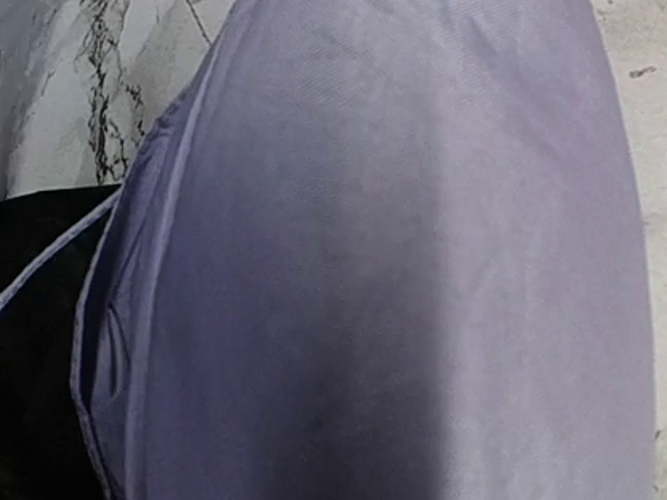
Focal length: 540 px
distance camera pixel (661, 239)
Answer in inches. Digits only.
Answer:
4.1
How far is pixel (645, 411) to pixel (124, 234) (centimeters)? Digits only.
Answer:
12.7
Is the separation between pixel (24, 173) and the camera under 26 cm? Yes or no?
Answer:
yes
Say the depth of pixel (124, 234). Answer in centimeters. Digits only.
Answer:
13.2
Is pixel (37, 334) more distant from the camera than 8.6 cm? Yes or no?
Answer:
yes
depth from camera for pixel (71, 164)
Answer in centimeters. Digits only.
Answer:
16.8
